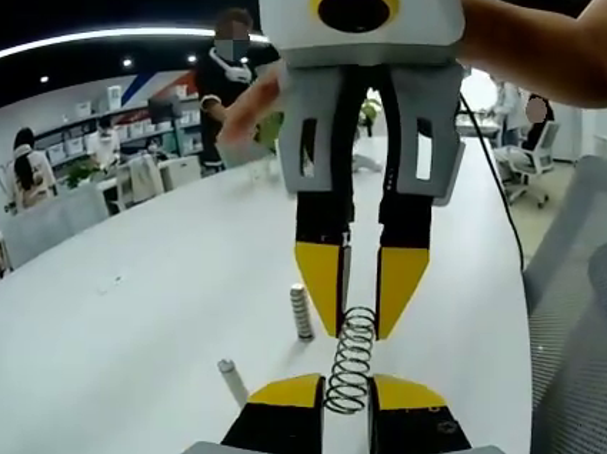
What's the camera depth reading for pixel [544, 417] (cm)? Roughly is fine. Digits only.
15

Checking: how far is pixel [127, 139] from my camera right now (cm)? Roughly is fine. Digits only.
391

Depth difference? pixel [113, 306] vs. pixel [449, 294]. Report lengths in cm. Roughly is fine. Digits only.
9

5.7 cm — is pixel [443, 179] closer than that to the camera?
No.

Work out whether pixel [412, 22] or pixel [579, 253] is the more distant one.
pixel [579, 253]

